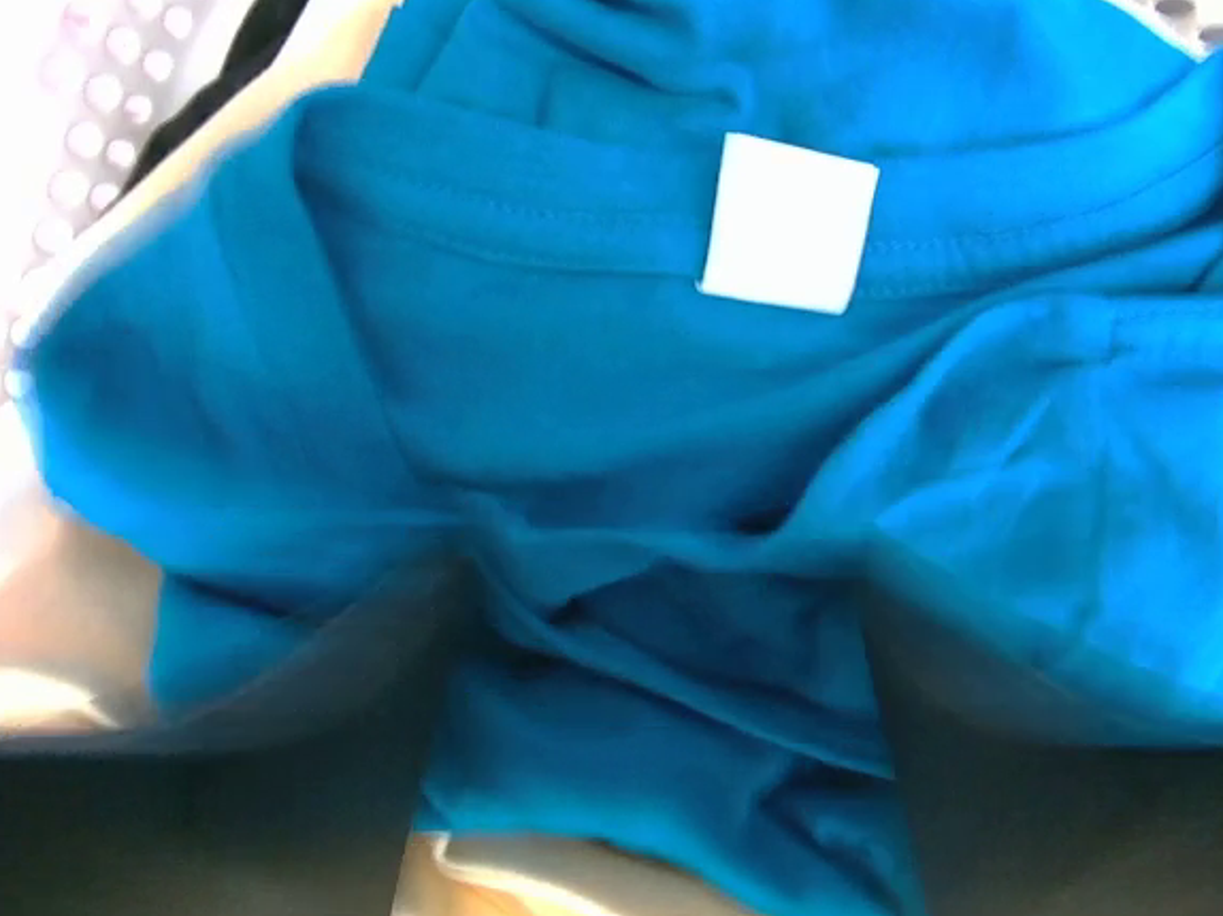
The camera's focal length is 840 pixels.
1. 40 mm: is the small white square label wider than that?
No.
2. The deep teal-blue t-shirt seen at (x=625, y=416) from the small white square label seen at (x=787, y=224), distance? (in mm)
40 mm.
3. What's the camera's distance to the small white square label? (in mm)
131 mm.
